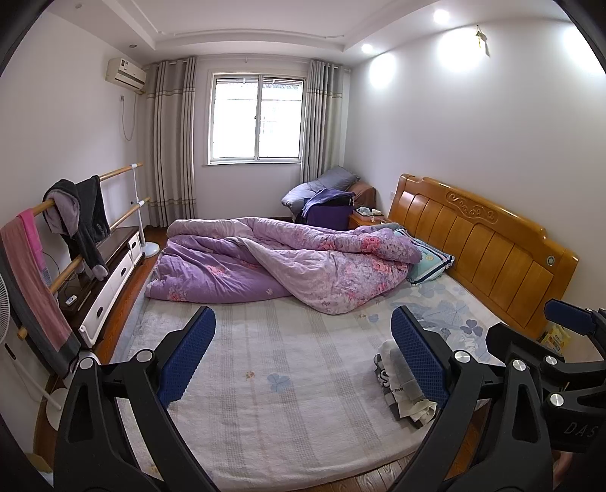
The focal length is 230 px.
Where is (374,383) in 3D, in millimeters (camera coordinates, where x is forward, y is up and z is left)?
(714, -505, -266)

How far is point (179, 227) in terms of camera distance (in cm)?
151.9

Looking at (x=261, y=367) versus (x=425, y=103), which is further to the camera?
(x=425, y=103)

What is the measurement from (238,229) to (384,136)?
186.9 cm

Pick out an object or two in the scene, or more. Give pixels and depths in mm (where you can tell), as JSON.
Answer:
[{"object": "wooden headboard", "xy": [485, 242], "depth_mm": 1086}, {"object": "rumpled purple floral quilt", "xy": [288, 261], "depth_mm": 1243}, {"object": "low cabinet", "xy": [110, 280], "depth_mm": 1403}, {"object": "bed", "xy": [265, 379], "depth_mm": 727}, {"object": "pillow", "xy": [428, 261], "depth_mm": 1361}, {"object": "pink towel", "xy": [34, 280]}]

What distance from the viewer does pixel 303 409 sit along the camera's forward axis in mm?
619

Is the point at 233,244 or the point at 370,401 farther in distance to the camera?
the point at 233,244

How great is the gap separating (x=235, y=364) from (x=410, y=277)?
3.659 ft

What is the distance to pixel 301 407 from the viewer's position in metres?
0.625

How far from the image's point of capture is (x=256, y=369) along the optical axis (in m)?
0.763

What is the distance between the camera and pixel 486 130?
3.380 feet

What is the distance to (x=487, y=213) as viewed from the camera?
1079 millimetres

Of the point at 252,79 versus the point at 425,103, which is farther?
the point at 252,79

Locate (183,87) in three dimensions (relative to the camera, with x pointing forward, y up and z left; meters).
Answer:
(2.313, 2.108, 1.582)

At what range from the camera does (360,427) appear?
0.551 m

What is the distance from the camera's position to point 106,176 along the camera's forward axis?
1571 millimetres

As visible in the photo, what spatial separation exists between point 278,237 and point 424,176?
136.6 centimetres

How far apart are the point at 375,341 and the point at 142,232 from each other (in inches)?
101.06
